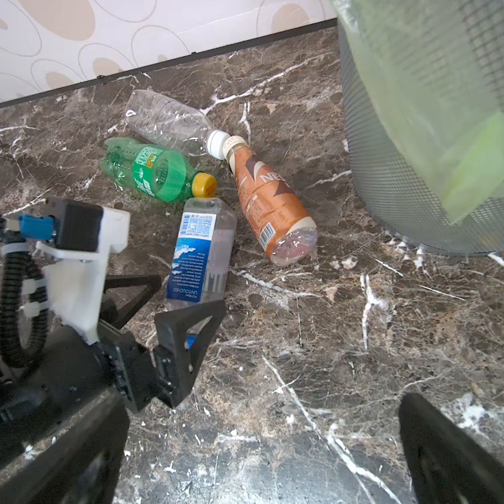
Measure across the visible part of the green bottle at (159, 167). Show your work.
Real size ~ 5.6 cm
Opposite edges: (151, 196), (165, 149)
Apparent size = sqrt((165 - 151)**2 + (196 - 149)**2) = 49 px
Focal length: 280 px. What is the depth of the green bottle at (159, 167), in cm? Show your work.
Depth = focal length * real size / apparent size = 280 * 5.6 / 49 = 32.0 cm
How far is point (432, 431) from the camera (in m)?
0.07
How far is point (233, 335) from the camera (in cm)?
31.9
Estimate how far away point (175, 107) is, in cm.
37.0
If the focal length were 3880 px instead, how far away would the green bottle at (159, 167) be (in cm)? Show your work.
Depth = focal length * real size / apparent size = 3880 * 5.6 / 49 = 443.4 cm
